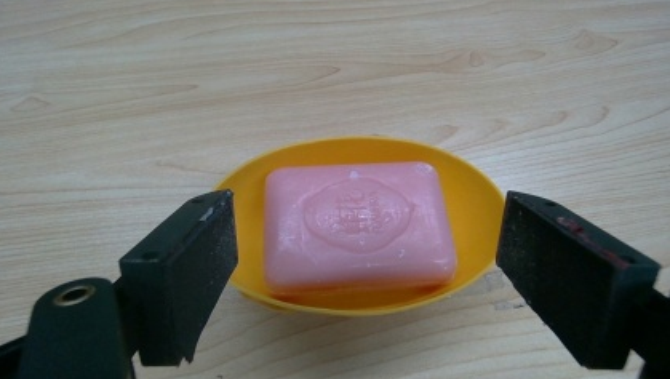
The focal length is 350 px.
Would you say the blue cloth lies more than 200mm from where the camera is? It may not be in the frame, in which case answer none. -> none
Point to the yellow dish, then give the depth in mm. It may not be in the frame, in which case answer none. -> <475, 215>, 153mm
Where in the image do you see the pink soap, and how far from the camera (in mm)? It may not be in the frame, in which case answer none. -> <358, 224>, 139mm
